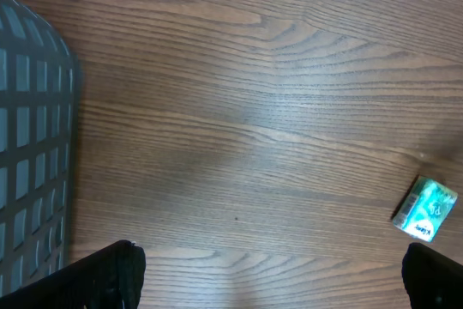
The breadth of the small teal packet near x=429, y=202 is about 2.2 inches.
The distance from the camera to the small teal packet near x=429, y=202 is 13.9 inches.
